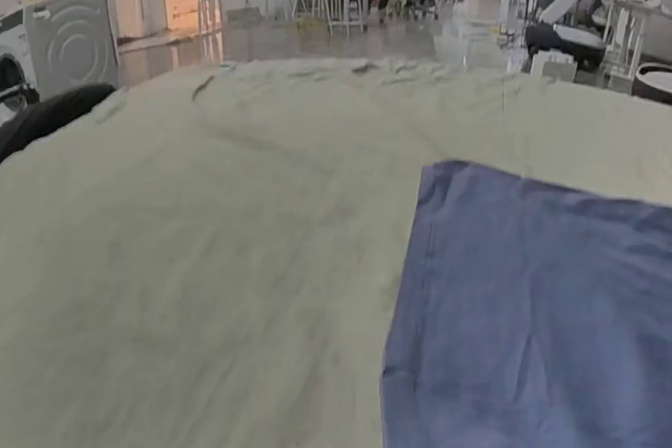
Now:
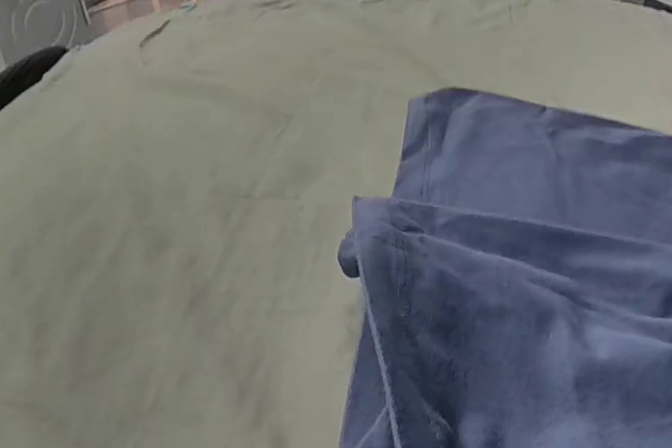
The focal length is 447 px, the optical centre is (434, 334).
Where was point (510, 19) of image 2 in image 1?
[502, 105]
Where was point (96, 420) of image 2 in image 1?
[197, 347]
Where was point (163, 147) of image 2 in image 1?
[233, 182]
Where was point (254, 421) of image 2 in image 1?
[318, 349]
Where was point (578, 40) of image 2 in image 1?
[556, 124]
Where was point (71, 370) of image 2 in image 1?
[174, 318]
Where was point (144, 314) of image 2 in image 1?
[233, 287]
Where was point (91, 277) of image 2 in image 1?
[185, 262]
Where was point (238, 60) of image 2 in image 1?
[284, 122]
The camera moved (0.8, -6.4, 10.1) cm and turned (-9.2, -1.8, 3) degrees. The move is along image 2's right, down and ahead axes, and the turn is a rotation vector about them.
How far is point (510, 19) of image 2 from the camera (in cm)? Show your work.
Same point in image 1: (502, 105)
Lens distortion: too large to triangulate
Estimated depth ≈ 48.7 cm
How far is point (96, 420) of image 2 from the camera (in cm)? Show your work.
Same point in image 1: (197, 347)
Lens distortion: too large to triangulate
Estimated depth ≈ 16.0 cm
